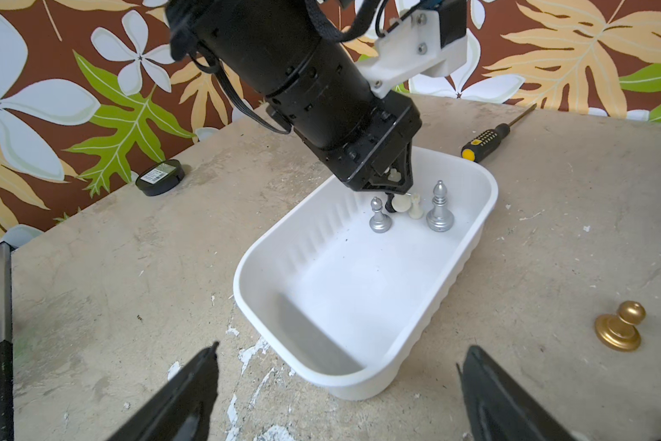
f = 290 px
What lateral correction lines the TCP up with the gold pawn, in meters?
right: 0.202
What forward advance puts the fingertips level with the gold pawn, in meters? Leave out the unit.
0.086
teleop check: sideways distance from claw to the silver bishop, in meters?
right: 0.107
